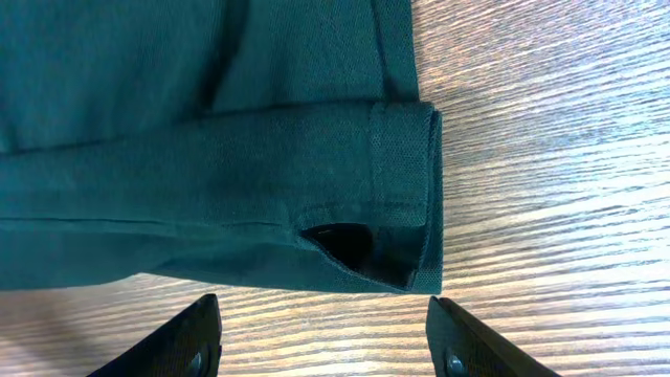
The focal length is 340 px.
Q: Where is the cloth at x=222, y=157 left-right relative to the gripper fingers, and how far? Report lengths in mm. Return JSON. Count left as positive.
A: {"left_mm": 46}
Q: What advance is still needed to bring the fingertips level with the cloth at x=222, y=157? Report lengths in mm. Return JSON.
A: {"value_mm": 61}
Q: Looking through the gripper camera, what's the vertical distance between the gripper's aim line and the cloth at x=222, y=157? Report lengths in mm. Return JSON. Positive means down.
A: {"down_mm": -24}
